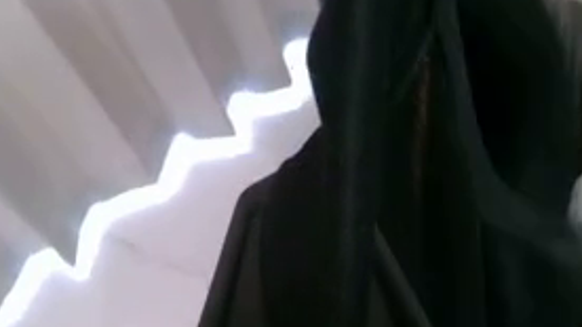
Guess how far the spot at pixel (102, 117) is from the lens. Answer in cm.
132.3

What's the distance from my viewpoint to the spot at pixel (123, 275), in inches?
53.3

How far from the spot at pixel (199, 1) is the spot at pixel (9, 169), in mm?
488

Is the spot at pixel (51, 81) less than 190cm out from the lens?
yes

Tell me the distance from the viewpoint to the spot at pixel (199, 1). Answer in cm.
134.4

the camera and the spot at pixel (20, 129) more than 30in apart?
yes

